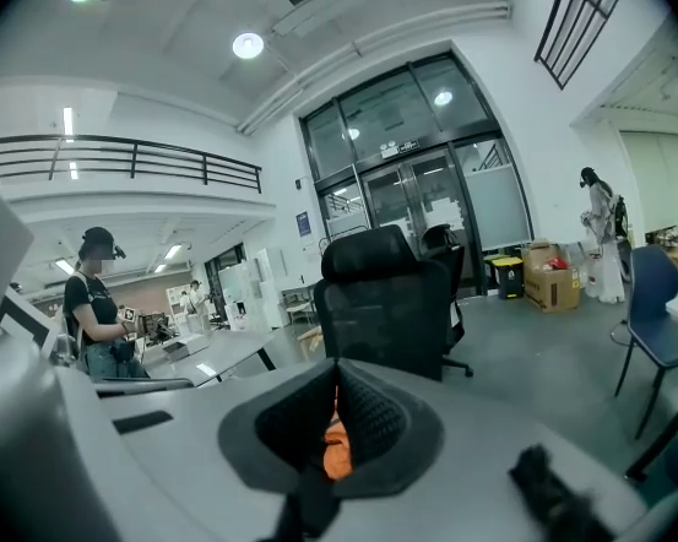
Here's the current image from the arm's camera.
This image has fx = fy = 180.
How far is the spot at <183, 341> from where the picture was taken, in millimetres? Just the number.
950
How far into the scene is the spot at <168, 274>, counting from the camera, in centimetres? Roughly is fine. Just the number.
450
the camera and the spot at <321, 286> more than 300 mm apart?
Yes
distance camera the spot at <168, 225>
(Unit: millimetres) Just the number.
2849
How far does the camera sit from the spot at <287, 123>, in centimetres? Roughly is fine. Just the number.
343
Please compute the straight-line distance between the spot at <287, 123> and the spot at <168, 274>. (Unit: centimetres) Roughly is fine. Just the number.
541
